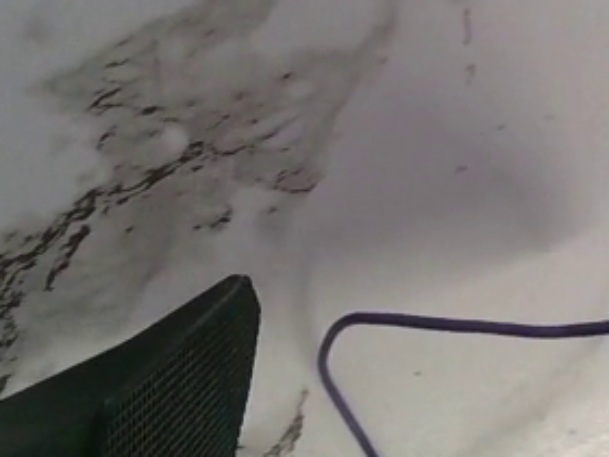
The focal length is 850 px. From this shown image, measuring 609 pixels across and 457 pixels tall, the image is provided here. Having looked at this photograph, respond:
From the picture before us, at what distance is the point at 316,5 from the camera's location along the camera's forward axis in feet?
0.48

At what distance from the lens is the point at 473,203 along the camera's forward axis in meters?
0.16

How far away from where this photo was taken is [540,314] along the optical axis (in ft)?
0.53

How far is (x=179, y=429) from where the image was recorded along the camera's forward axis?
0.10 m

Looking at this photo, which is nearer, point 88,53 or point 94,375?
point 94,375

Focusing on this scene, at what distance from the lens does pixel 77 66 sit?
5.77 inches

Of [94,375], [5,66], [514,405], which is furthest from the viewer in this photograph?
[514,405]

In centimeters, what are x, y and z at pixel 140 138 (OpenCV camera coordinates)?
(-2.7, -1.5, 15.0)

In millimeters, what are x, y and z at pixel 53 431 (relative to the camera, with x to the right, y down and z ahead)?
(-23, 19, 86)

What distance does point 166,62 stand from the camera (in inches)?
5.78

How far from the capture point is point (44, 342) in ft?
0.52

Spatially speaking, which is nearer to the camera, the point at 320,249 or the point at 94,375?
the point at 94,375

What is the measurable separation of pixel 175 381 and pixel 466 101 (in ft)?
0.25

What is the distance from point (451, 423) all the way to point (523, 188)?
49 mm

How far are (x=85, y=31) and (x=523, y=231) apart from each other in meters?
0.08

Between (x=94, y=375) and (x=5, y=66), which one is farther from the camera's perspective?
(x=5, y=66)

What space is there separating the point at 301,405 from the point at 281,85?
60mm

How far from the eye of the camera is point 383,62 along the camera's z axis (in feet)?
0.49

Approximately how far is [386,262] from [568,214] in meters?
0.04

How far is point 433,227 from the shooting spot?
6.16 inches

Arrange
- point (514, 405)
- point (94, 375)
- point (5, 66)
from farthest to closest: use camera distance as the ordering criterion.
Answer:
point (514, 405), point (5, 66), point (94, 375)

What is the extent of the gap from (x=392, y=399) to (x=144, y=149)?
0.07 meters

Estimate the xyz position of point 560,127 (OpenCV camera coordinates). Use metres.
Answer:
(0.047, -0.019, 0.153)
